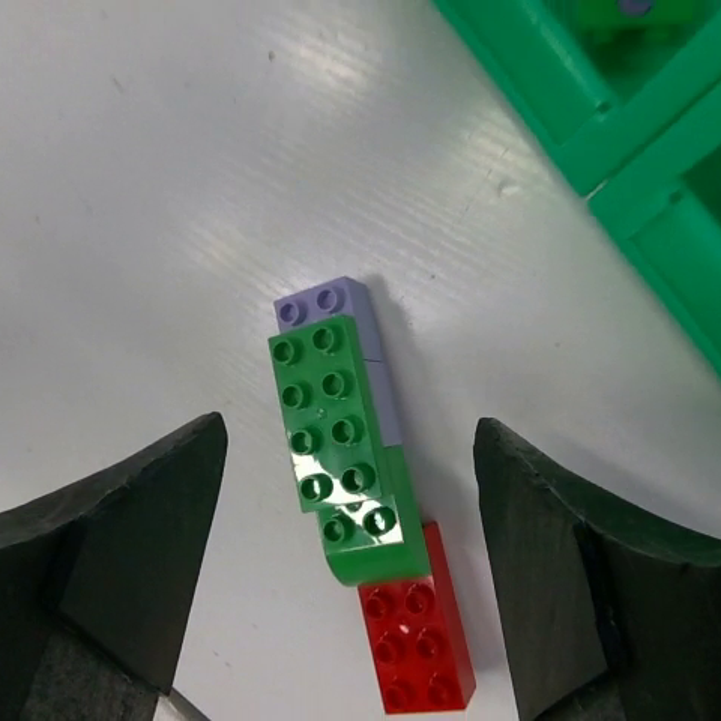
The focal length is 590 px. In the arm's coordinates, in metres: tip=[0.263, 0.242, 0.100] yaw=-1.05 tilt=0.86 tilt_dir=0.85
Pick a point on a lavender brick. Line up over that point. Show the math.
Lavender brick: at (344, 296)
Going straight down, the gripper lands at: (429, 392)
Error right in the picture ≈ -0.024 m
Error up in the picture ≈ 0.036 m
Picture right, in the arm's axes = (cos(yaw), sin(yaw)) = (cos(-1.05), sin(-1.05)) = (0.498, -0.867)
Picture up, in the arm's axes = (-sin(yaw), cos(yaw)) = (0.867, 0.498)
Move = error right × picture right + error up × picture up = -0.024 × (0.498, -0.867) + 0.036 × (0.867, 0.498) = (0.019, 0.039) m
Target = tip + move = (0.263, 0.242) + (0.019, 0.039) = (0.282, 0.281) m
Length of the move = √(0.019² + 0.039²) = 0.043 m
Lined up before the move (within 0.02 m)? 0.043 ≥ 0.02, so no
